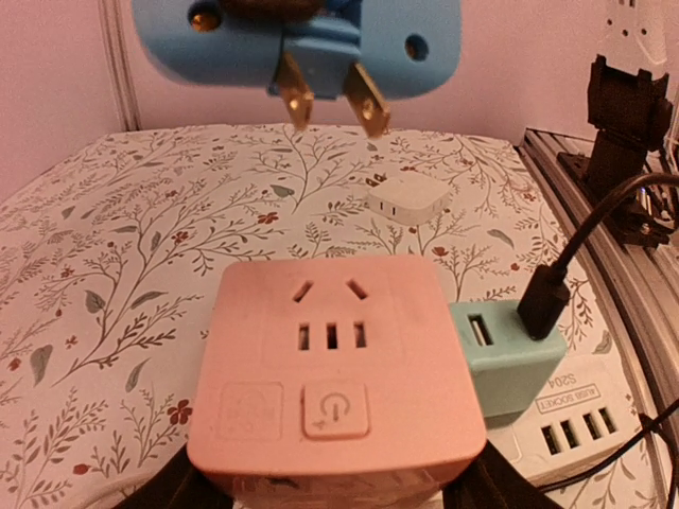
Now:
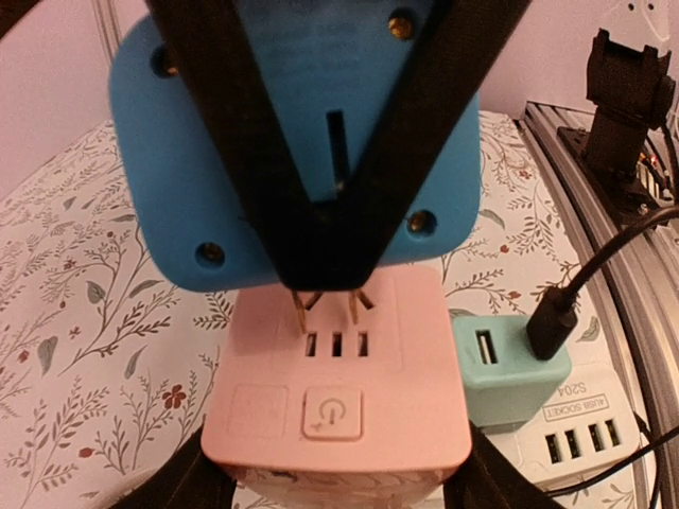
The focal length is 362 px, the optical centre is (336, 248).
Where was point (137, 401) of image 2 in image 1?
[139, 416]
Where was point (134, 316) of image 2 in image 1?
[136, 327]
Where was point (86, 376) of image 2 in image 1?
[83, 388]
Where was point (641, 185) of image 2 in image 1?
[641, 206]
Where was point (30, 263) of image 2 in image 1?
[25, 270]
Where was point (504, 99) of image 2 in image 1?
[504, 126]
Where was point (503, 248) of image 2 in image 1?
[512, 265]
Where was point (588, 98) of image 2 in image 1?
[589, 121]
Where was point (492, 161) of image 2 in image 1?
[497, 184]
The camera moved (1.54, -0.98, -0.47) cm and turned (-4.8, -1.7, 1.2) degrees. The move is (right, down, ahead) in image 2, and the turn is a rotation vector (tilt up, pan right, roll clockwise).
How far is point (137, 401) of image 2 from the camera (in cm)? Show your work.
Match in image 1: (139, 416)
Lens distortion: too large to triangulate
Depth: about 16.6 cm
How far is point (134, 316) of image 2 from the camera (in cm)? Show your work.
Match in image 1: (136, 327)
Lens distortion: too large to triangulate
Depth: about 21.3 cm
